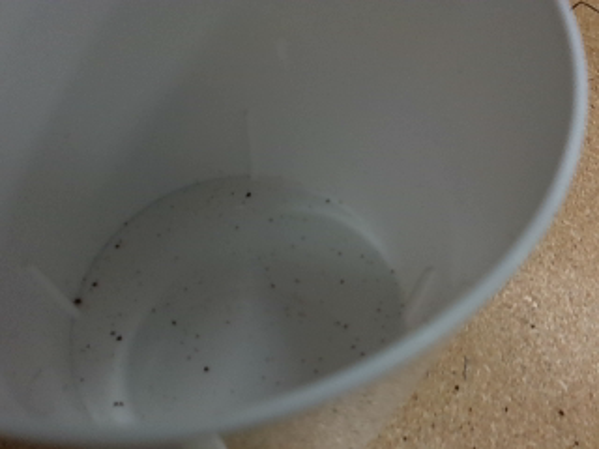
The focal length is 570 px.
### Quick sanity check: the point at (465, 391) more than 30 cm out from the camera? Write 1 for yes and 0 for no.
0

